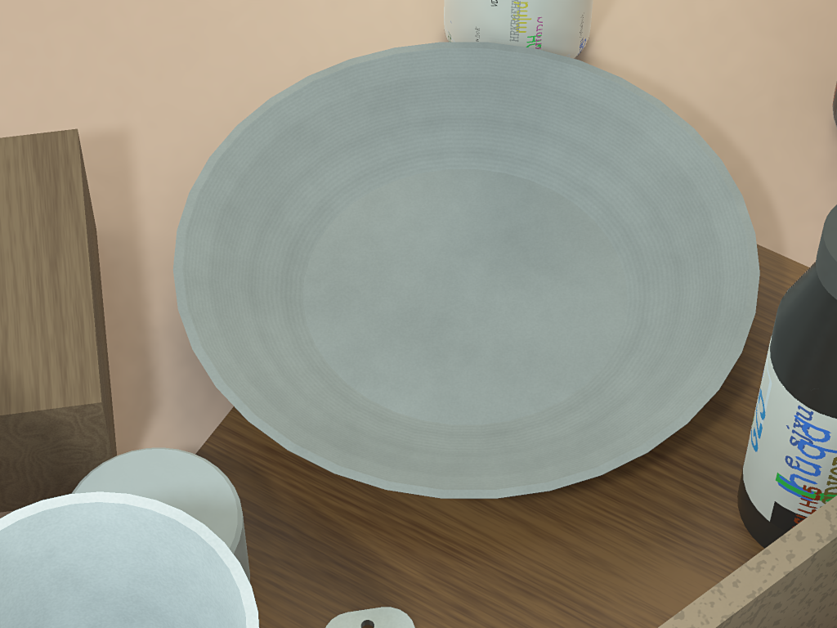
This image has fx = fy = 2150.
Prompt: What's the depth to the plate seen at (x=466, y=270) in cm? No need to be exact.
Response: 71 cm

Prompt: What's the depth to pixel (x=428, y=86) in cm? No need to be exact.
Response: 74 cm

Prompt: What's the depth to pixel (x=113, y=54) in cm? No need to be exact.
Response: 77 cm

Prompt: What's the depth to pixel (x=221, y=603) in cm? No need to be exact.
Response: 54 cm

Prompt: What's the depth to pixel (x=805, y=359) in cm? No need to be exact.
Response: 58 cm

